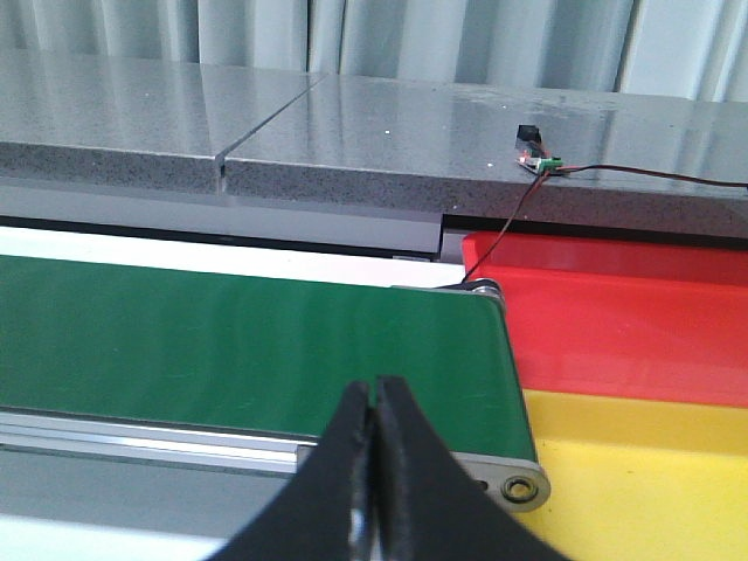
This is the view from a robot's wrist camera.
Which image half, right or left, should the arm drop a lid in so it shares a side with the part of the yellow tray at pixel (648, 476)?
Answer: right
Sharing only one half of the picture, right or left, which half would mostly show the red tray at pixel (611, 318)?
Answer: right
